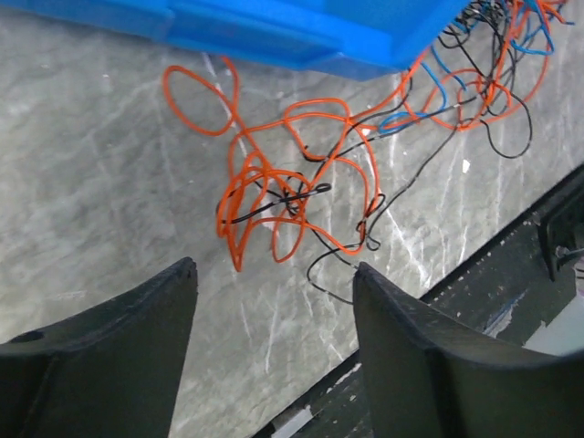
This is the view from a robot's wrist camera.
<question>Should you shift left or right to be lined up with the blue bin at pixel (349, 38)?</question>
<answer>Right, I think.</answer>
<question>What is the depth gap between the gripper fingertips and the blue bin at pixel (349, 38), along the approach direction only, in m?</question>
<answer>That'd be 0.089 meters.</answer>
